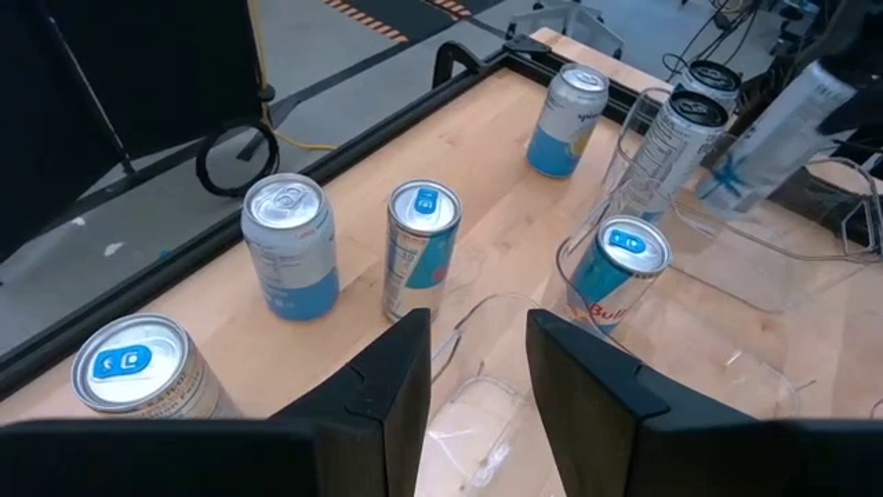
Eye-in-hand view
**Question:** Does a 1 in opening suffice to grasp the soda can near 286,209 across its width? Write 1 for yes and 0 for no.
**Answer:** 0

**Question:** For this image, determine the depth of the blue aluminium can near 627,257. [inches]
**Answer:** Close to 12.0 in.

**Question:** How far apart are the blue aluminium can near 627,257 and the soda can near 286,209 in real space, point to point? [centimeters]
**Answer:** It's about 23.8 cm.

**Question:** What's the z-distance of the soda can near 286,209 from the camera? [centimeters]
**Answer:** Roughly 31.2 cm.

